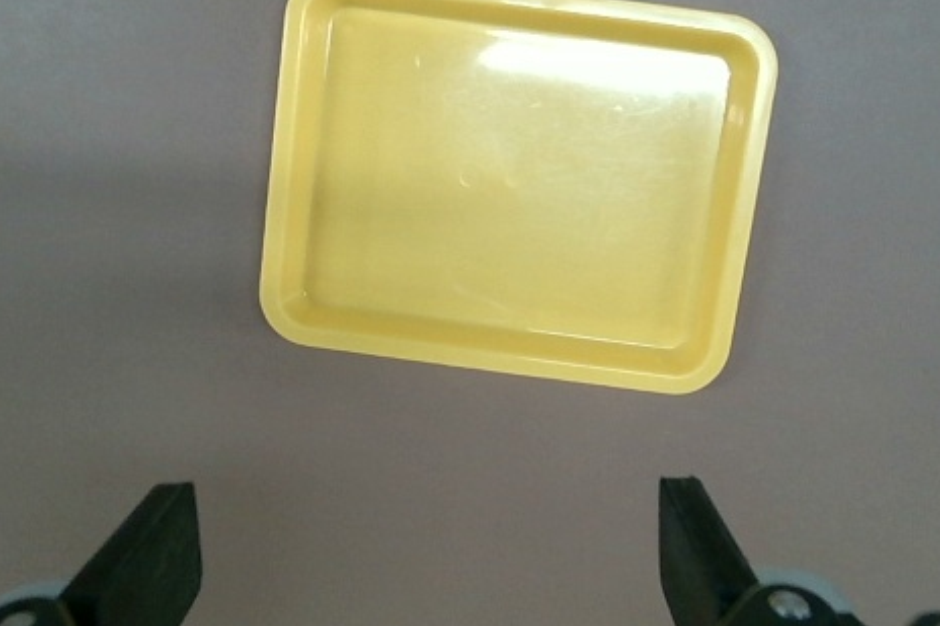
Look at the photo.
Centering the tool tip on the shallow yellow plastic tray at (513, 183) calls for a sideways translation of 3.8 centimetres right.
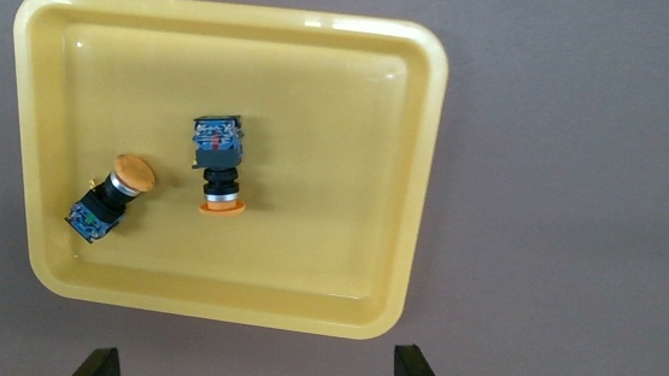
Centering the tool tip on the shallow yellow plastic tray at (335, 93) calls for a sideways translation of 5.1 centimetres right.
